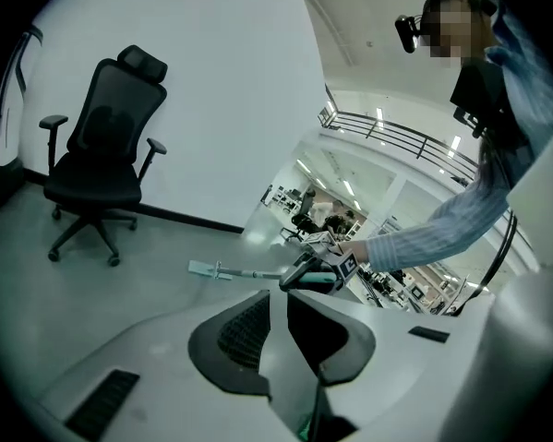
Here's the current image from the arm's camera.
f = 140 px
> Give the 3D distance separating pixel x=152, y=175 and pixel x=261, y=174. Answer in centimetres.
roughly 114.4 cm
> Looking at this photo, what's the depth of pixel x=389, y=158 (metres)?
roughly 2.533 m
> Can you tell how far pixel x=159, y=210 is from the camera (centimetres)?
roughly 112.7 cm
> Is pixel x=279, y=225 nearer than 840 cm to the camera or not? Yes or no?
yes
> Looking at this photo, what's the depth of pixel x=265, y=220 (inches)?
roughly 137.6 in
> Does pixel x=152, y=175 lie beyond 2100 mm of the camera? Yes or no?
no
